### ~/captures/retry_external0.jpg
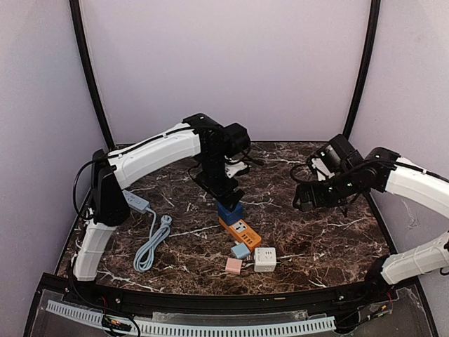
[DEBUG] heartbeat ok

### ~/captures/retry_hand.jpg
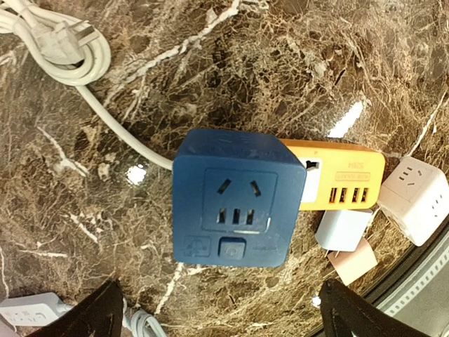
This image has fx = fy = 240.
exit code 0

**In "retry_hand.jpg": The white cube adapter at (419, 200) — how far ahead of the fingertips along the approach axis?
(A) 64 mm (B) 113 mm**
A

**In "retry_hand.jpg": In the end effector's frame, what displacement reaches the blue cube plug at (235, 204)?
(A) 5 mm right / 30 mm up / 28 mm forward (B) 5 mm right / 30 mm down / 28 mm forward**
A

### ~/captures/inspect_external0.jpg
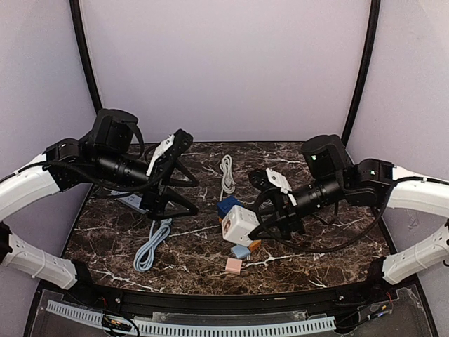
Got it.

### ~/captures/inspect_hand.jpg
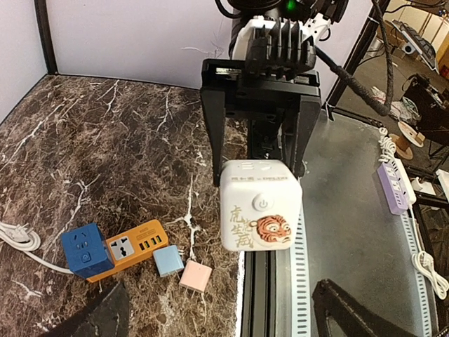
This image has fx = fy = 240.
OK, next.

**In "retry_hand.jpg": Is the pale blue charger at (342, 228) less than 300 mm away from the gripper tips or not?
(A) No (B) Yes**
B

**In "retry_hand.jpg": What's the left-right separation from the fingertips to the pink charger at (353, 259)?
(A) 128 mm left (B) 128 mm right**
B

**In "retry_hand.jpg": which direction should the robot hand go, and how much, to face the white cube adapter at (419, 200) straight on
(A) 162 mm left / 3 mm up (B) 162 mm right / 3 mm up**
B

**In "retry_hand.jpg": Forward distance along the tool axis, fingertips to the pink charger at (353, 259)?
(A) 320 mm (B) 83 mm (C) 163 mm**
B

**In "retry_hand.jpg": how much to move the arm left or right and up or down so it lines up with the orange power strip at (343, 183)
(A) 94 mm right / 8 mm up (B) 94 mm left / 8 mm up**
A

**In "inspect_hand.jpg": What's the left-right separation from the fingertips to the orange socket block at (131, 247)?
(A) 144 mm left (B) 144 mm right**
A

